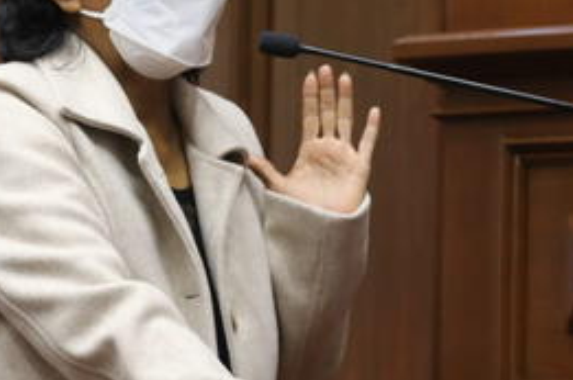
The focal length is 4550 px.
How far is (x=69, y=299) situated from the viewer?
436cm

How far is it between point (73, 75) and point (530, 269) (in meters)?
2.19

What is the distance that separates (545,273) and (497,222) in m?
0.14

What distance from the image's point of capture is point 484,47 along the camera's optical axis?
7.08 meters

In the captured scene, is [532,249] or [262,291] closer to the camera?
[262,291]

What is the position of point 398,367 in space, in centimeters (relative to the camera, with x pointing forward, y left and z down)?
(743, -18, 29)

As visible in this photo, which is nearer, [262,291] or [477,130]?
[262,291]

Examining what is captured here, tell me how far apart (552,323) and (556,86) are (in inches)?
14.6

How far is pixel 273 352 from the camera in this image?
5.00 meters

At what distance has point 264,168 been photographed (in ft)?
17.1

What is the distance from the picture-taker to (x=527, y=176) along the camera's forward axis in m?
7.12

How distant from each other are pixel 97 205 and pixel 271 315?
0.41 metres

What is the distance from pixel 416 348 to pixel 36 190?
289 centimetres

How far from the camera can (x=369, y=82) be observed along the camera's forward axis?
24.6 feet

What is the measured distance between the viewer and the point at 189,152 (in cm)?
513

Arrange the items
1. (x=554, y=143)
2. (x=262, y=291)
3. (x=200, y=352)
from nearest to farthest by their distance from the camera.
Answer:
(x=200, y=352), (x=262, y=291), (x=554, y=143)

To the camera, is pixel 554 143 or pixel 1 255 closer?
pixel 1 255

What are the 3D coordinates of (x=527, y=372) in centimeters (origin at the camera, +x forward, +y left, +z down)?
(704, -37, 28)

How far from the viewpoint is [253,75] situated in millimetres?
7808

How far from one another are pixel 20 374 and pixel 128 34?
56 cm

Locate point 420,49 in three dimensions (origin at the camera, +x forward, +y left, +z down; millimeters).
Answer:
(7223, -213, -223)

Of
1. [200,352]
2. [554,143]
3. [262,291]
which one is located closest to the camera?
[200,352]

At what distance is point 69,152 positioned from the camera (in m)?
4.71
